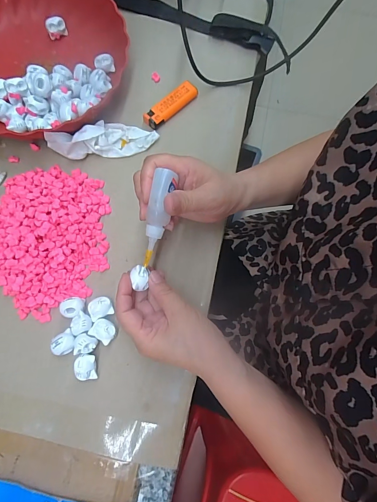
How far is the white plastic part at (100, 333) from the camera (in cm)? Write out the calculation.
Edge pixels: (92, 322), (114, 338)
Actual size ≈ 2.8 cm
Apparent size = √((114 − 92)² + (338 − 322)²) = 27 px
Focal length ≈ 300 px
Depth = focal length × actual size / apparent size = 300 × 2.8 / 27 = 31.1 cm
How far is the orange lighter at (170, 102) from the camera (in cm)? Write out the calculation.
Edge pixels: (146, 124), (194, 86)
Actual size ≈ 8.0 cm
Apparent size = √((194 − 146)² + (124 − 86)²) = 61 px
Depth = focal length × actual size / apparent size = 300 × 8.0 / 61 = 39.3 cm
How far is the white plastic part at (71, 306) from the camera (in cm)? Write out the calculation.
Edge pixels: (58, 308), (84, 308)
Actual size ≈ 2.8 cm
Apparent size = 84 − 58 = 26 px
Depth = focal length × actual size / apparent size = 300 × 2.8 / 26 = 32.3 cm
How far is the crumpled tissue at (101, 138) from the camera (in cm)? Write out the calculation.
Edge pixels: (46, 143), (159, 136)
Actual size ≈ 13.7 cm
Apparent size = √((159 − 46)² + (143 − 136)²) = 113 px
Depth = focal length × actual size / apparent size = 300 × 13.7 / 113 = 36.4 cm
